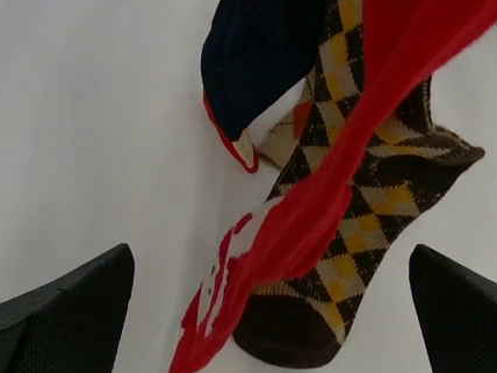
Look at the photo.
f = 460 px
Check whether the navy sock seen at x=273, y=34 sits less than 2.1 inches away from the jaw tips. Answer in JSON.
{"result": false}

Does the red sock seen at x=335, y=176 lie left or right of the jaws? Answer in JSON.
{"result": "right"}

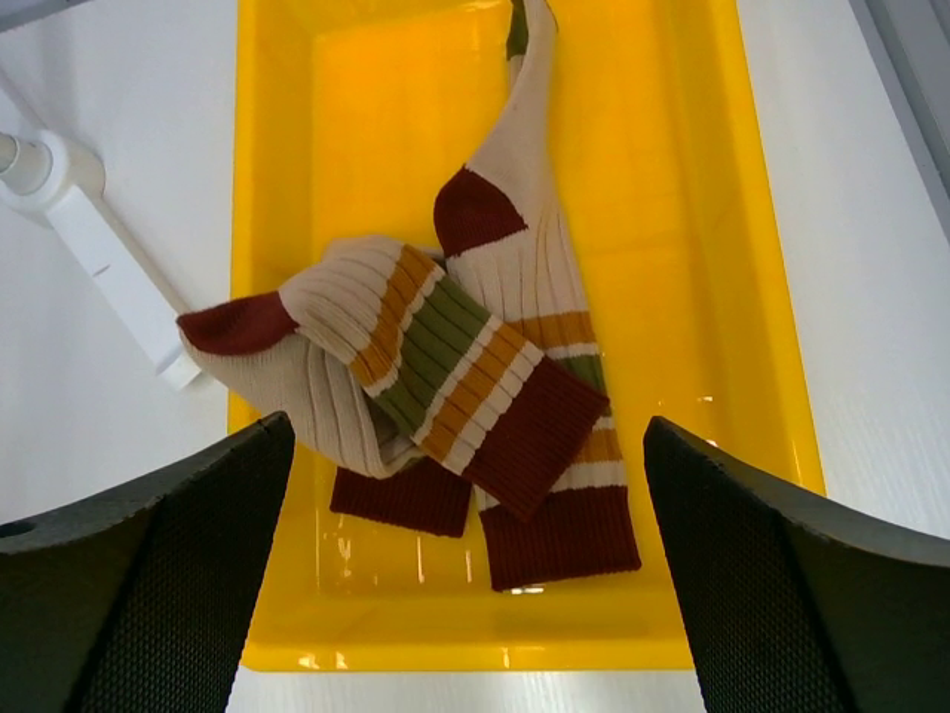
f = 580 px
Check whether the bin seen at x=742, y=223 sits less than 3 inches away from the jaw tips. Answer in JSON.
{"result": false}

